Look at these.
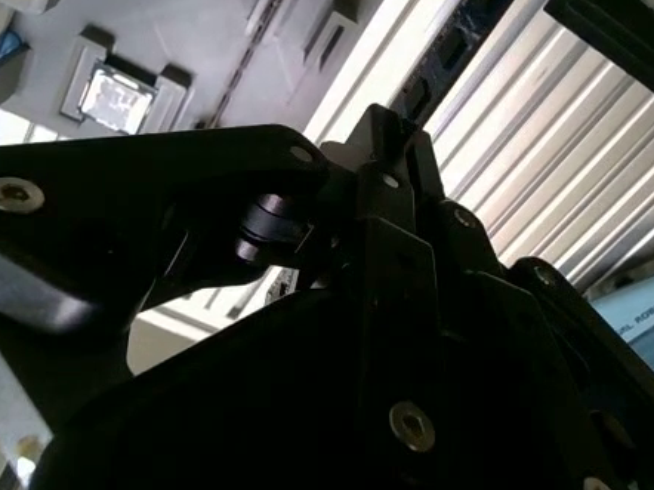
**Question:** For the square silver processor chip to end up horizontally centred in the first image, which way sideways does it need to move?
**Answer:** Right

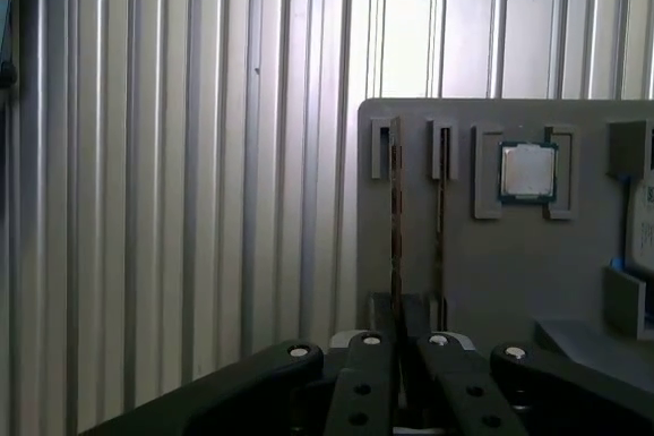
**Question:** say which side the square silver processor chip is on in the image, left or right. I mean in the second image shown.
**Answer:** Right

